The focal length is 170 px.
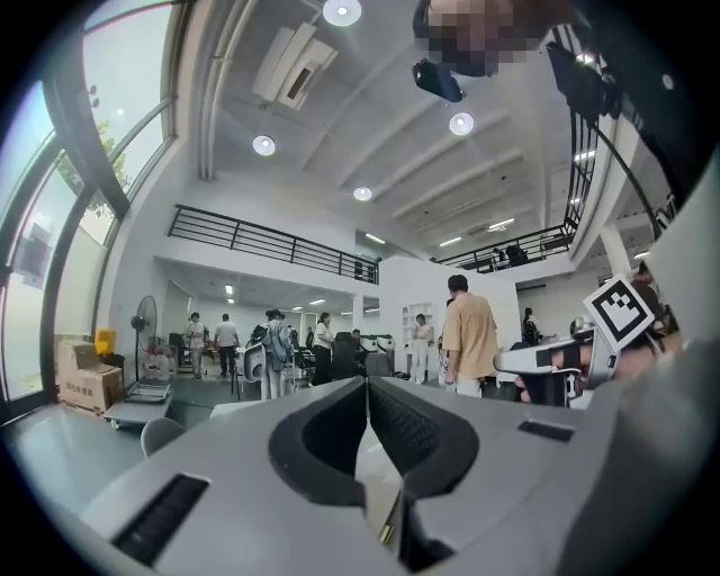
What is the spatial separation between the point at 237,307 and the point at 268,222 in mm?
4305

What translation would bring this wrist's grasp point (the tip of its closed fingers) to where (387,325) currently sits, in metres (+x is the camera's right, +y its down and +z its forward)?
(0.788, 1.001, 4.832)

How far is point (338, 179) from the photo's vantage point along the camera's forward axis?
5.115m

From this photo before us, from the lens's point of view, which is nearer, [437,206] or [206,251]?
[206,251]

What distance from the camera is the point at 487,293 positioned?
3049 mm

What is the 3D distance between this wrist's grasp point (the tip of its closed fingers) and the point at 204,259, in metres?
4.241

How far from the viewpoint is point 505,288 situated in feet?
9.156

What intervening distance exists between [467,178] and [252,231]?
6.581m

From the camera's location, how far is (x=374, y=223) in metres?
6.280

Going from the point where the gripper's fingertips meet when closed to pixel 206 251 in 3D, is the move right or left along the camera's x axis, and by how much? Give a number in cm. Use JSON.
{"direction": "left", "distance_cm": 325.9}

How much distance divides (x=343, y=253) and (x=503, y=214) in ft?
23.254

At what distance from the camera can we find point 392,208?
6429 millimetres

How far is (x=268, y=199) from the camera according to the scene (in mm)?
3983

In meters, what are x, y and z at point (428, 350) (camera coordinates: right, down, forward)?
(1.475, 1.321, 3.455)

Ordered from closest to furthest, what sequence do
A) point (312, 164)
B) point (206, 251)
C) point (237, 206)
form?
point (206, 251) < point (237, 206) < point (312, 164)

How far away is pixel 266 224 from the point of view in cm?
388.9

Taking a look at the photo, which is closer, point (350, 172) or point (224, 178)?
point (224, 178)

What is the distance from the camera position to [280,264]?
12.622 ft

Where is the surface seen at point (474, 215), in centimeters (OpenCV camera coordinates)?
(481.9, -320.3, 605.8)

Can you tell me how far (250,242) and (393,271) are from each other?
4.059m

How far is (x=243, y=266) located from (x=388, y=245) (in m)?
5.778

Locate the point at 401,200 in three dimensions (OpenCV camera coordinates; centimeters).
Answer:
(155.2, -347.6, 598.8)

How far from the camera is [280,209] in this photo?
13.722ft

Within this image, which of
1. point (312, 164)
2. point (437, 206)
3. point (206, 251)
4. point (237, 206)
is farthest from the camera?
point (437, 206)

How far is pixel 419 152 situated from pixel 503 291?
4.466 m

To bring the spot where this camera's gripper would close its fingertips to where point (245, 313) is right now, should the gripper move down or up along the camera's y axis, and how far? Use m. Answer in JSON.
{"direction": "down", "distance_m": 0.914}
